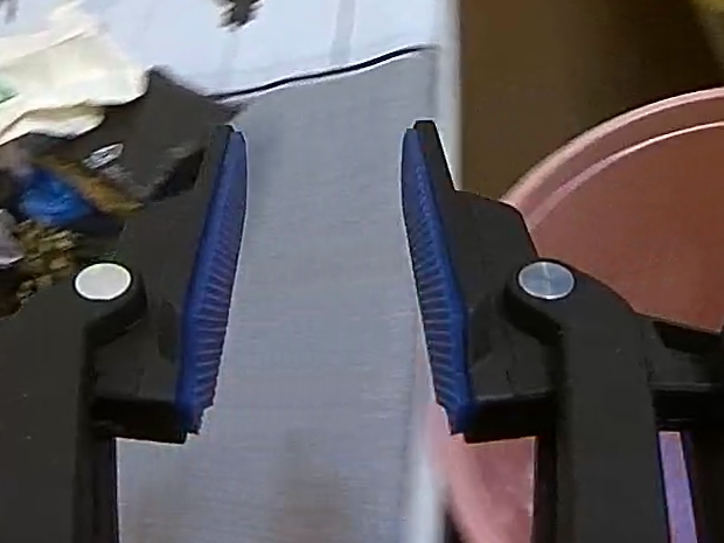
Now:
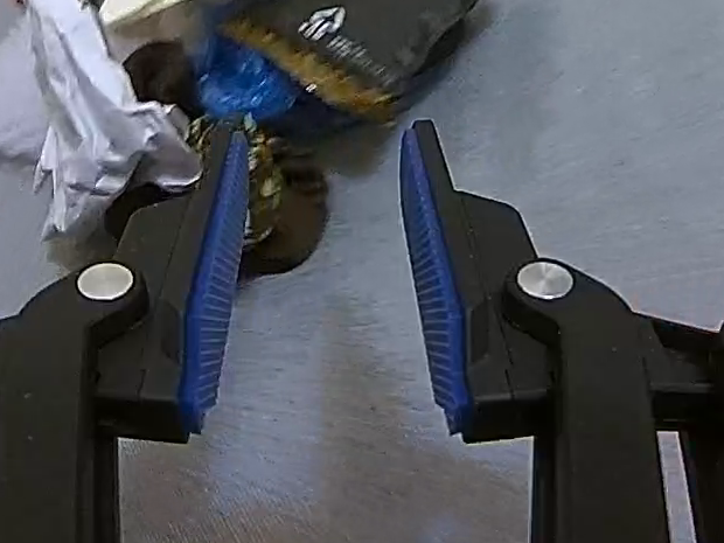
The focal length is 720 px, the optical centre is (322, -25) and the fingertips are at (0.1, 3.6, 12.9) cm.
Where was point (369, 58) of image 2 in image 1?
[133, 179]
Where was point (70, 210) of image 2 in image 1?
out of view
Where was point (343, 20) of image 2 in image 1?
[120, 152]
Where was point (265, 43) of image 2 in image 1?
[66, 170]
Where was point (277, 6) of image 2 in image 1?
[74, 144]
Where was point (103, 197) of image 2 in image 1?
out of view
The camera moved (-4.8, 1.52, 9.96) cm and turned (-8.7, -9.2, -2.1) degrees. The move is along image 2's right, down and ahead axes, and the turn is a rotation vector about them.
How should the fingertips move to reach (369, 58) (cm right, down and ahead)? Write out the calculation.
Match in image 1: (133, 179)
Lens distortion: too large to triangulate
Depth: about 20.1 cm
Right of the camera = (x - centre x) * depth / focal length = (369 - 322) * 20.1 / 720 = 1.3 cm
Down from the camera = (y - centre y) * depth / focal length = (58 - (-25)) * 20.1 / 720 = 2.3 cm
Offset = (right, down, depth) - fingertips = (1.3, 2.3, 20.1) - (0.1, 3.6, 12.9) = (1.2, -1.3, 7.2) cm
Between the fingers? no
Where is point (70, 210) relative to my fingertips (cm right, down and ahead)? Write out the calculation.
Match in image 1: out of view, so can't triangulate
Depth: about 17.7 cm
Right of the camera: about -6.7 cm
Down from the camera: about 6.3 cm
Offset = (right, down, depth) - fingertips = (-6.7, 6.3, 17.7) - (0.1, 3.6, 12.9) = (-6.8, 2.7, 4.8) cm
Between the fingers? no
